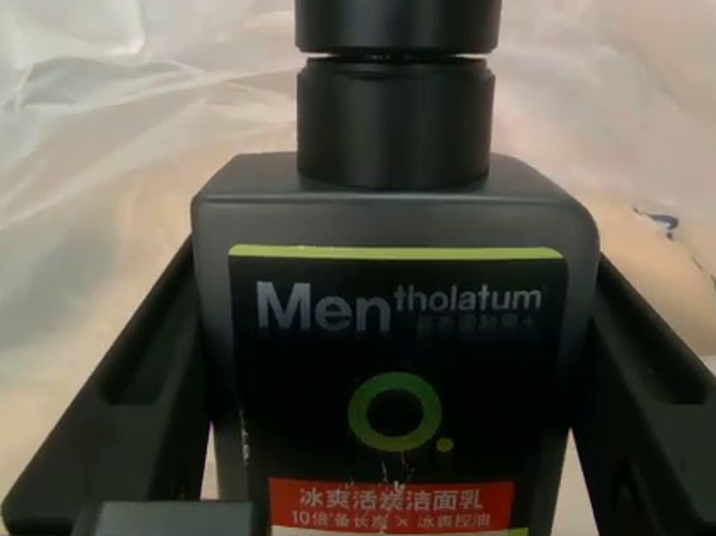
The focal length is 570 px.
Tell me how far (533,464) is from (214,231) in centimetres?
6.4

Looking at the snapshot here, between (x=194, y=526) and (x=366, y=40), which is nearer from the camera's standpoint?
(x=194, y=526)

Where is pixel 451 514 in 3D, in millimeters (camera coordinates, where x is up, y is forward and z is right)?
(-42, 97, 16)

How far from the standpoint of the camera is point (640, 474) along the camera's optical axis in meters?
0.074

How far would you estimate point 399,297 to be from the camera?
0.273 ft

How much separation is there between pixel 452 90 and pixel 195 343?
0.182 feet

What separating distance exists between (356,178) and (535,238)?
0.092 ft

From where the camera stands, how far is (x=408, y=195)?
0.082 meters

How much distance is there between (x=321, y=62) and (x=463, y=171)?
0.028 m

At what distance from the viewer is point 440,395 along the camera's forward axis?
0.089 metres

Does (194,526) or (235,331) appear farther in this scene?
(235,331)

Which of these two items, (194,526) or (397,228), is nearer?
(194,526)

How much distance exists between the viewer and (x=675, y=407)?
76 mm

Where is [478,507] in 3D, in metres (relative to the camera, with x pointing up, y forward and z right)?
(-0.041, 0.097, 0.021)

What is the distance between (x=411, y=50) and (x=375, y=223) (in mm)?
26

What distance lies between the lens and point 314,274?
8.2 centimetres

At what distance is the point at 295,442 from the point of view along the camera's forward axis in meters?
0.092

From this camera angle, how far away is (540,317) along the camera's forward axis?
8.5 cm

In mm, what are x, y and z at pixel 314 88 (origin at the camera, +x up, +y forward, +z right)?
(28, 88, -7)

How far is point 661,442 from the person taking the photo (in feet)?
0.232
